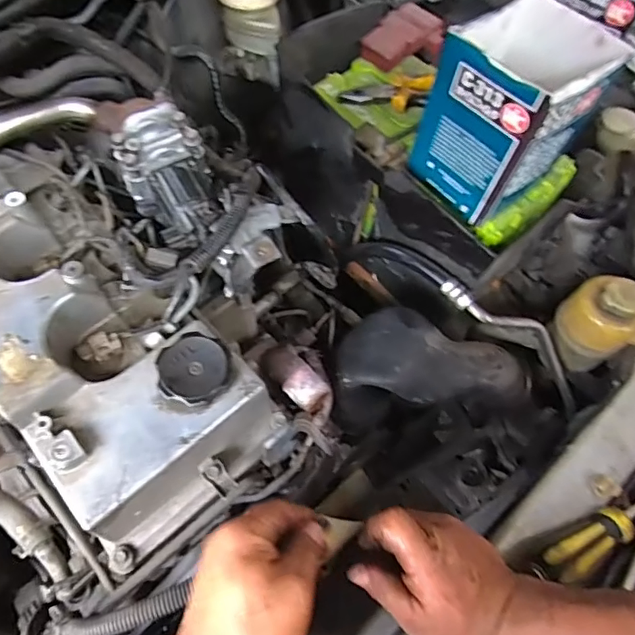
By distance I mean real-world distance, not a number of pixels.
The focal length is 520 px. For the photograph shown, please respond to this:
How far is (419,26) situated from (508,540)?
0.58m

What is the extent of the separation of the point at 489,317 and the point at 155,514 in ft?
1.29

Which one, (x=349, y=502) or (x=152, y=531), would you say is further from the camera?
(x=349, y=502)

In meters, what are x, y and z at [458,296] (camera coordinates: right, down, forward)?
(0.155, -0.023, 0.581)

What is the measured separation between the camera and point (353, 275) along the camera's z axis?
76.9 centimetres

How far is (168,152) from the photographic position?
54.7 cm

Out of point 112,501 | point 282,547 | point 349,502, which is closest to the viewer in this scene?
point 282,547

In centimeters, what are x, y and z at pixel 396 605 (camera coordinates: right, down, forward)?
(5.8, 21.4, 38.8)

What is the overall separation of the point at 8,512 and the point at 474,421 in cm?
69.3

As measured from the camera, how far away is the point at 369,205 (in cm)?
66.2

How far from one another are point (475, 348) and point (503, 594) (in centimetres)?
28.1

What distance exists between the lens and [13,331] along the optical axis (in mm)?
423

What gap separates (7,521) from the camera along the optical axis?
18.07 inches

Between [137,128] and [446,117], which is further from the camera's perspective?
[137,128]

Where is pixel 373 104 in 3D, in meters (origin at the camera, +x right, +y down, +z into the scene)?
(0.065, -0.252, 0.614)

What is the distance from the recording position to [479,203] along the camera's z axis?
0.52m

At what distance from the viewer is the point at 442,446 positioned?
3.184 feet

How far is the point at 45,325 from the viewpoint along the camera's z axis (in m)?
0.43

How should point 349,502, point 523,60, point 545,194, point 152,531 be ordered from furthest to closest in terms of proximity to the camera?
1. point 349,502
2. point 545,194
3. point 523,60
4. point 152,531

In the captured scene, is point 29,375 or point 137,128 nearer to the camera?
point 29,375

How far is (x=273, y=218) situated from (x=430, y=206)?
16.6cm

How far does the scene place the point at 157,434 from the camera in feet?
1.40

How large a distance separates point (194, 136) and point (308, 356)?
0.27 metres
